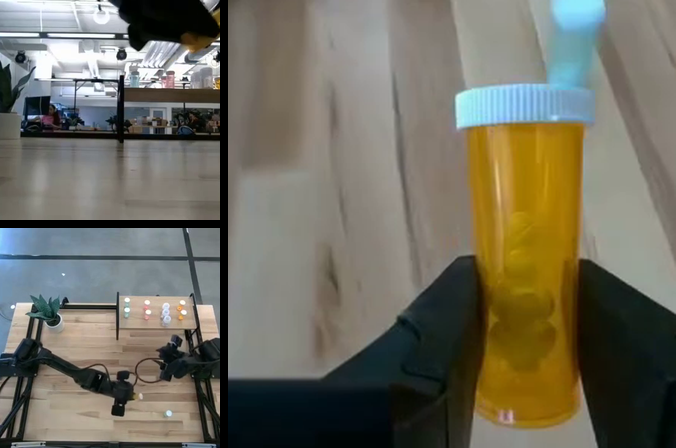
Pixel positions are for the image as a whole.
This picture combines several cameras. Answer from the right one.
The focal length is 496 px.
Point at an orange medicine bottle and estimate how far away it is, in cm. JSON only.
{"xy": [523, 248], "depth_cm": 8.9}
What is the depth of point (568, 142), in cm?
9.0
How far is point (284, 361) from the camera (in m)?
0.219
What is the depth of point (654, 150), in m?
0.275
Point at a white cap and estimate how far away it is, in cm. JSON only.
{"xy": [523, 105], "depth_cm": 8.6}
